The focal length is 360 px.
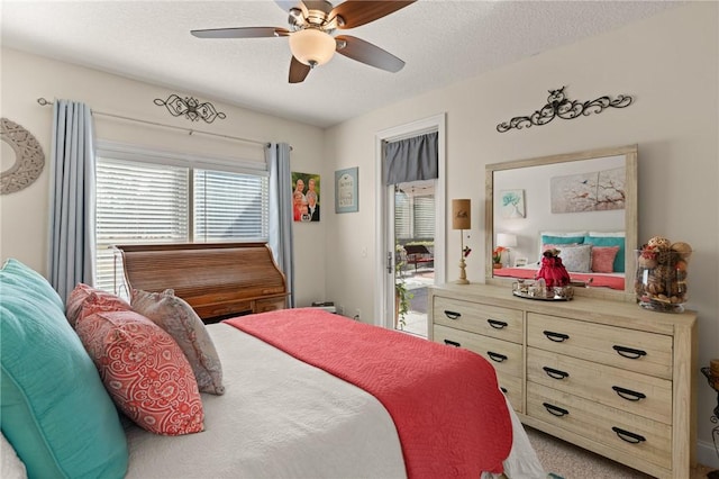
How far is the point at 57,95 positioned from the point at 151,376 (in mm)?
2867

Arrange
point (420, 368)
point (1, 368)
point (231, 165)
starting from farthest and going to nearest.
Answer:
point (231, 165) → point (420, 368) → point (1, 368)

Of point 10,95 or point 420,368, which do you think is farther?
point 10,95

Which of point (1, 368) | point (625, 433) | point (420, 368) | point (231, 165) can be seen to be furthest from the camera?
point (231, 165)

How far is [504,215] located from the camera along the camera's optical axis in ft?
9.25

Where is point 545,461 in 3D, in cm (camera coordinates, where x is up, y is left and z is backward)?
(-125, -105, -201)

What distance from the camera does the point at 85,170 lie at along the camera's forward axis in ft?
9.15

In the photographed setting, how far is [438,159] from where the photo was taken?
333cm

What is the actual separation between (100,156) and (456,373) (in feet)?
10.5

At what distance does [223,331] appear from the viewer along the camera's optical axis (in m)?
2.08

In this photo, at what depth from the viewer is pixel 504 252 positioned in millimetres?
2824

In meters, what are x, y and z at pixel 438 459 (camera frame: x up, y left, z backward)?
(-0.76, -0.27, -1.23)

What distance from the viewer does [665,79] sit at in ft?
6.95

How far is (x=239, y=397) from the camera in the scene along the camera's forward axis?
4.13 ft

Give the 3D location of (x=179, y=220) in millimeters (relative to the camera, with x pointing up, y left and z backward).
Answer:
(177, 1725, -3418)

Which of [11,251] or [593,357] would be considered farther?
[11,251]

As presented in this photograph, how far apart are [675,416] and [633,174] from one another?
133 centimetres

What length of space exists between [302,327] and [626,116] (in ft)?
7.86

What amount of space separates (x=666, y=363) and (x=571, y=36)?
2.05 metres

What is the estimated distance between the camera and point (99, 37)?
7.84ft

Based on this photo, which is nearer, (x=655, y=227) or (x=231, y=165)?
(x=655, y=227)

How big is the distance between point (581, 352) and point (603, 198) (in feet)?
3.32

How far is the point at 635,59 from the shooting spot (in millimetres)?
2219
